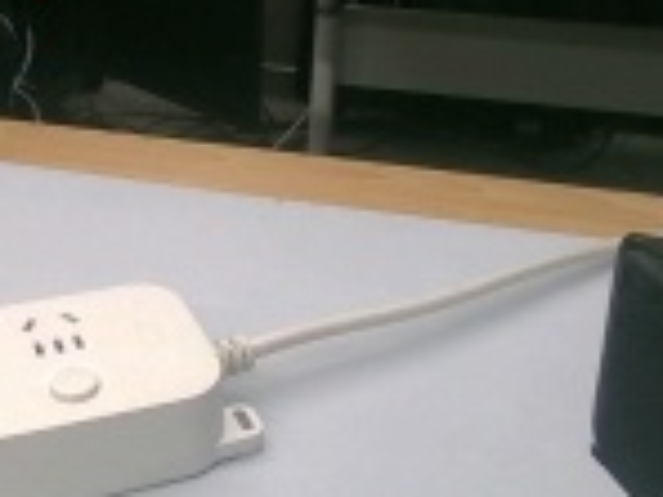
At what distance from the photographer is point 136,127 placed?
7.034 ft

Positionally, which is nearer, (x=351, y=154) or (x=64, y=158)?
(x=64, y=158)

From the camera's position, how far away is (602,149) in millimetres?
2302

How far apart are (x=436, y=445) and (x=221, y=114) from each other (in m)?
1.92

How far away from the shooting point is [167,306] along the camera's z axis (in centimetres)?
33.1

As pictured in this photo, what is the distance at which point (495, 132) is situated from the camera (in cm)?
231.7

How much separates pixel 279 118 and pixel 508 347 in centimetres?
183.0

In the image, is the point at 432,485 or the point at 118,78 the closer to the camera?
the point at 432,485

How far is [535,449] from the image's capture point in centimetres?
33.2

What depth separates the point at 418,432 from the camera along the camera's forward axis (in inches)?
13.19

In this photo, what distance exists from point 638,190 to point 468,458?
6.257ft

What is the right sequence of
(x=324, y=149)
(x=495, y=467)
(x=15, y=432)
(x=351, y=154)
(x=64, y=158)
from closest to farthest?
(x=15, y=432)
(x=495, y=467)
(x=64, y=158)
(x=324, y=149)
(x=351, y=154)

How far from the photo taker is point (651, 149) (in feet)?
7.63

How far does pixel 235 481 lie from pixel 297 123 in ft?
6.10

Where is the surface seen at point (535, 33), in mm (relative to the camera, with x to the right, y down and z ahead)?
(351, -382, 1812)

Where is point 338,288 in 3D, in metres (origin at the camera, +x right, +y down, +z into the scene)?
(0.001, 0.017, 0.414)

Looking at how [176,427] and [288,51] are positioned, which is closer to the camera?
[176,427]

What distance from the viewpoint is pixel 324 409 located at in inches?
13.34

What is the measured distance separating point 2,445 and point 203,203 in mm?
222

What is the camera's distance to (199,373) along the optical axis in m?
0.30

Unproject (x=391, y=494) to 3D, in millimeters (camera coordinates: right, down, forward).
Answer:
(17, 75, 307)

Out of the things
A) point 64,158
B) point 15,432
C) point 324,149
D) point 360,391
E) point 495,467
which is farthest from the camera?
point 324,149

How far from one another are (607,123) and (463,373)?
2.09m
